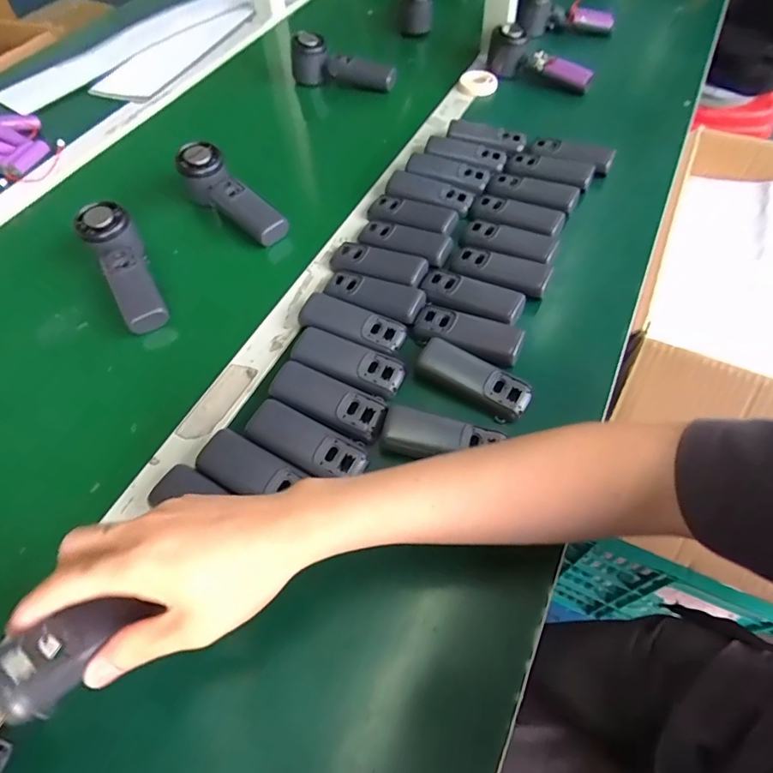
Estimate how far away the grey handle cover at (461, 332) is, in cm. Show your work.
Endpoints: (417, 317), (519, 351)
Real span: about 10.5 cm
Span in pixels = sqrt((519 - 417)^2 + (351 - 317)^2) = 108 px
Focal length: about 500 px
Depth = focal length * real span / span in pixels = 500 * 10.5 / 108 = 48.6 cm
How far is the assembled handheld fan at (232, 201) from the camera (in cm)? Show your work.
Endpoints: (180, 148), (274, 245)
Real span: about 16.1 cm
Span in pixels = sqrt((274 - 180)^2 + (245 - 148)^2) = 135 px
Depth = focal length * real span / span in pixels = 500 * 16.1 / 135 = 59.6 cm
